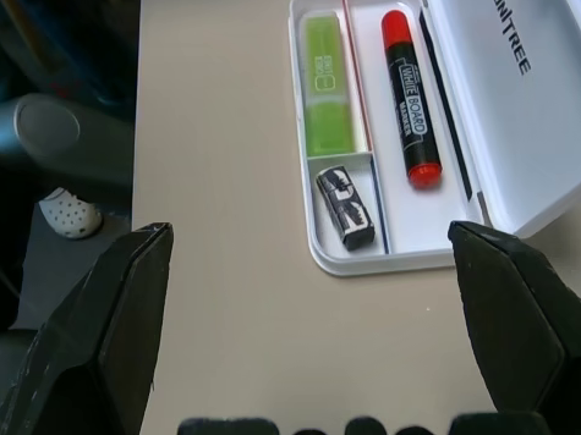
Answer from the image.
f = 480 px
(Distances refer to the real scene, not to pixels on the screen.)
The Euclidean distance from the point at (x=279, y=235) to the point at (x=443, y=323) measures 8.9 cm.
The camera sees the point at (x=450, y=33) at a depth of 27.9 cm.
Comparing the point at (x=279, y=235) and the point at (x=552, y=125), the smaller distance from the camera belongs to the point at (x=552, y=125).
The distance from the camera to the point at (x=338, y=188) comes out to 24.7 cm.
Depth-wise, of the point at (x=376, y=383) and the point at (x=223, y=164), the nearer is the point at (x=376, y=383).
The 3D distance between the point at (x=552, y=125) and the point at (x=450, y=33) comes to 10.1 cm.
